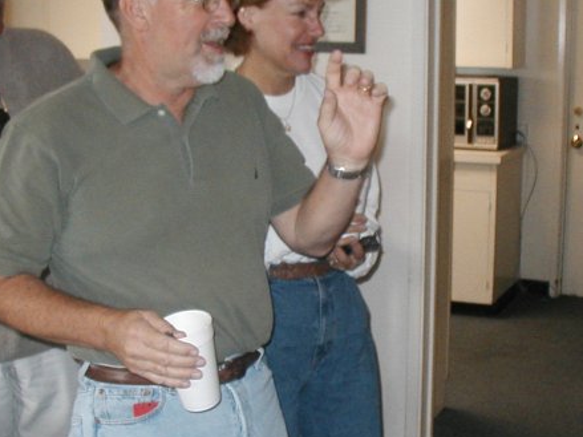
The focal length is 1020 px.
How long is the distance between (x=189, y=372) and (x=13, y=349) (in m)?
0.89

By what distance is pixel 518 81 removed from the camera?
5.50 meters

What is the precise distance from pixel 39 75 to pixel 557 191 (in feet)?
12.7

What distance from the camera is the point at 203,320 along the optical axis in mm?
1387

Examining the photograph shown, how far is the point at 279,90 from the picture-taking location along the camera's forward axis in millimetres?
2137

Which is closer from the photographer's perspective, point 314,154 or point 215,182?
point 215,182

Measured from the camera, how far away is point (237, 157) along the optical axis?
5.37 ft

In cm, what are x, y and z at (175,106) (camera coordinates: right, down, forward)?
(-18, -17, 160)

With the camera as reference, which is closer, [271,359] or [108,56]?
[108,56]

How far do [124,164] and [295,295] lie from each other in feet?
2.05

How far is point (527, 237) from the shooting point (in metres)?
5.65

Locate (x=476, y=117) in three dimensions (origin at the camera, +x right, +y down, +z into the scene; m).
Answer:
(0.94, -0.51, 5.14)

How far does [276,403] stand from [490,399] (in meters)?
2.54

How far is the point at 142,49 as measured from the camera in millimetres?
1574

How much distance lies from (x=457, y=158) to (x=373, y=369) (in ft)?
10.3

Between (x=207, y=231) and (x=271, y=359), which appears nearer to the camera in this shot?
(x=207, y=231)

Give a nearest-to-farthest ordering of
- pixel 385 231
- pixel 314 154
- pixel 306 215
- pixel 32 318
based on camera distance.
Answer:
pixel 32 318, pixel 306 215, pixel 314 154, pixel 385 231

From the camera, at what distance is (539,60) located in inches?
215

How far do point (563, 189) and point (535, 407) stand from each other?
1903mm

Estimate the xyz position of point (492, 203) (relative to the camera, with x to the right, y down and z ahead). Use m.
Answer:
(1.00, -0.07, 5.03)

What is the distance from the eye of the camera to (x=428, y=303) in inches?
120

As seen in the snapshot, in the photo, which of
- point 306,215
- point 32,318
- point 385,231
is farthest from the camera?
point 385,231

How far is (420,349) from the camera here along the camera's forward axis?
3.01 m
